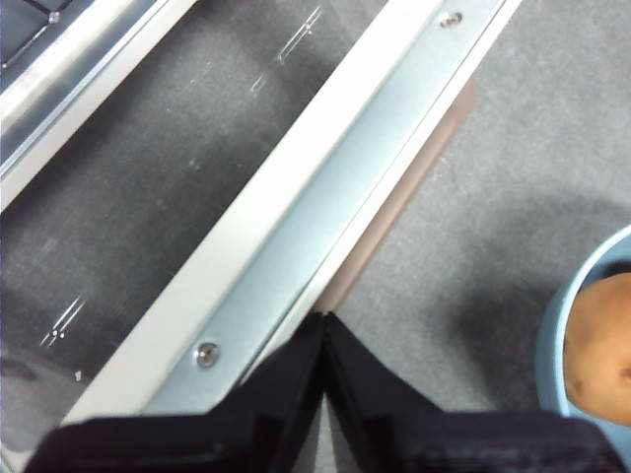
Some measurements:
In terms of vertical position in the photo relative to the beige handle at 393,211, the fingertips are further down.
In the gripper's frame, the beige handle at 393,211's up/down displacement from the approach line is 1 inch up.
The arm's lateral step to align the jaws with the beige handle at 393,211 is 1 inch to the right.
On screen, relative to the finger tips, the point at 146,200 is higher.
